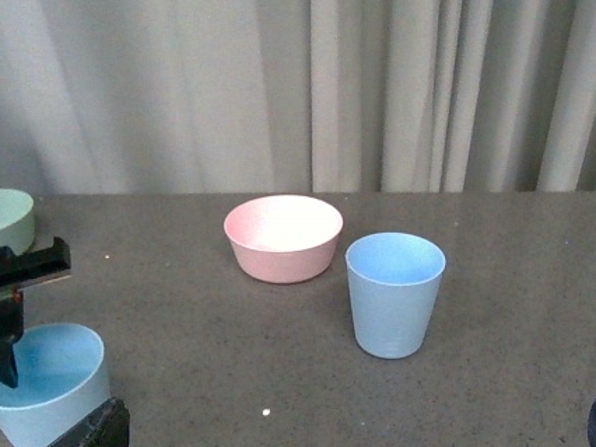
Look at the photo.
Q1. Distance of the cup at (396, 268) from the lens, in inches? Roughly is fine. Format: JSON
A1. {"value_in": 19}

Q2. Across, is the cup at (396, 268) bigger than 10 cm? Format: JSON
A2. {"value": false}

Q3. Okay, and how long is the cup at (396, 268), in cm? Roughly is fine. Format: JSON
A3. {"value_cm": 10}

